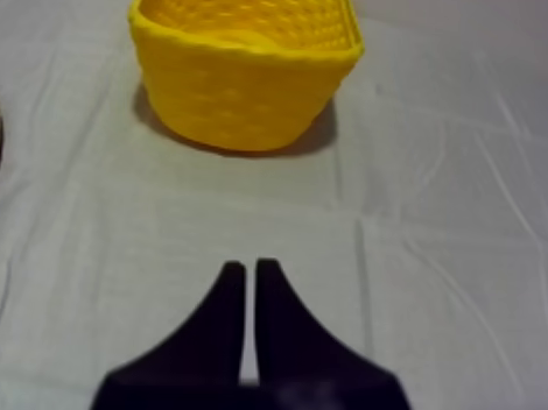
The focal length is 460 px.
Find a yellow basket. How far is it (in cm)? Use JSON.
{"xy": [216, 77], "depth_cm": 30.3}
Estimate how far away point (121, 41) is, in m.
0.456
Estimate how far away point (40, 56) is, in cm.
41.8
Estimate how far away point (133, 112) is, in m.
0.386
